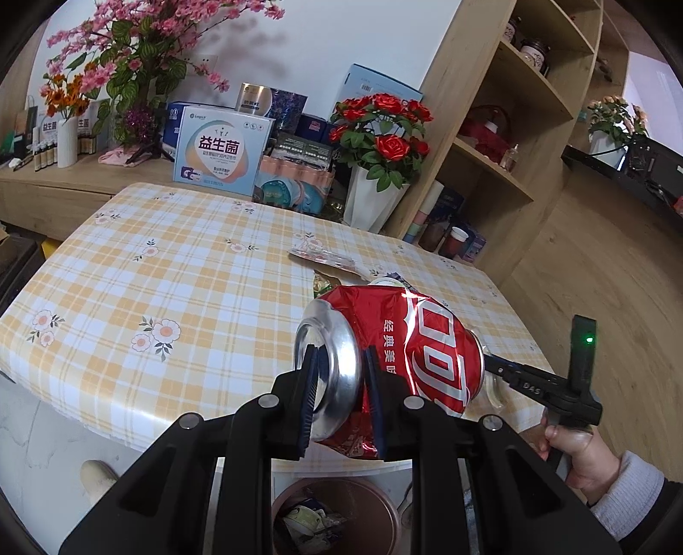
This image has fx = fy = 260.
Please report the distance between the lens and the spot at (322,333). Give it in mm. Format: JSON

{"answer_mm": 121}

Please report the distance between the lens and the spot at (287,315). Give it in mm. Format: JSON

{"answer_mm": 385}

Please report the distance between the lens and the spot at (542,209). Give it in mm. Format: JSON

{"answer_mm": 742}

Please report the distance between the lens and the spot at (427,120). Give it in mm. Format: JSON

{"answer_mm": 598}

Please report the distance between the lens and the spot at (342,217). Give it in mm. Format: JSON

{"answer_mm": 831}

